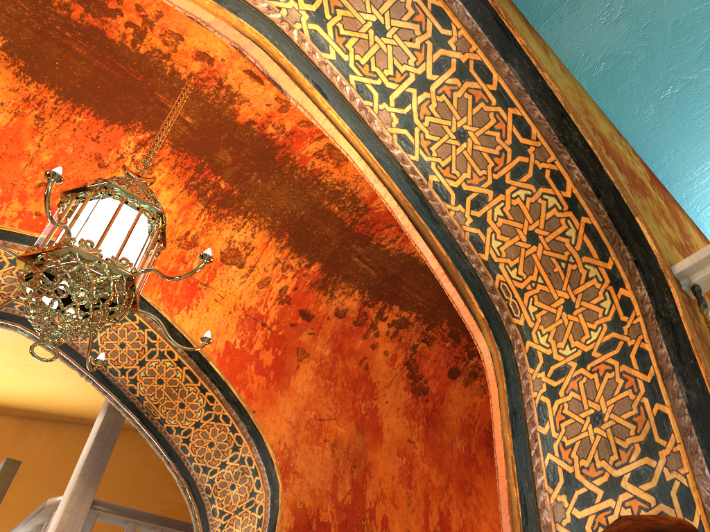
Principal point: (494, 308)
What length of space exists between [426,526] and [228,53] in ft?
13.4

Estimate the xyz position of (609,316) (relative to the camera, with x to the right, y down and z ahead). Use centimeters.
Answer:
(58, 4, 303)

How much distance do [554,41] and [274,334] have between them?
322 centimetres

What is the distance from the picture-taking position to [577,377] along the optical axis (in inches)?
117

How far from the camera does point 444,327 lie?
20.2 ft

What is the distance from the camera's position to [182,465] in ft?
16.2

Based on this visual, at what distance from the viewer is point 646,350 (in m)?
2.77

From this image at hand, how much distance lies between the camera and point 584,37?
340 cm

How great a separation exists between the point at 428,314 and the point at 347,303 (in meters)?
0.88

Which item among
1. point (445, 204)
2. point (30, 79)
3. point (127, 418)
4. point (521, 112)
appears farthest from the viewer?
point (127, 418)

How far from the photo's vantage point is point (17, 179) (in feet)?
12.7

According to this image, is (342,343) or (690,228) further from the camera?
(342,343)

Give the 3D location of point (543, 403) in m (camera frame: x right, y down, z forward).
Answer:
(0.25, 0.49, 3.05)

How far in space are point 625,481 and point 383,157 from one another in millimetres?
2230

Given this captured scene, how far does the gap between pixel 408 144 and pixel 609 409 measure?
186 cm

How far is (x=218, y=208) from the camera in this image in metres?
4.69

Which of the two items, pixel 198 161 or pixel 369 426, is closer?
pixel 198 161

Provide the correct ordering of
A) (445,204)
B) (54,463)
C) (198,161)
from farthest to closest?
(54,463)
(198,161)
(445,204)

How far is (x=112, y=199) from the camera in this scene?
2848 mm

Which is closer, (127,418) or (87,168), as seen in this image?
(87,168)

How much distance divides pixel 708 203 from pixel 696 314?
1.86 m

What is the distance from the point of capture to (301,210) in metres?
5.00

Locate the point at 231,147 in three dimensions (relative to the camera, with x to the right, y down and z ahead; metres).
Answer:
(-2.06, -1.24, 4.54)
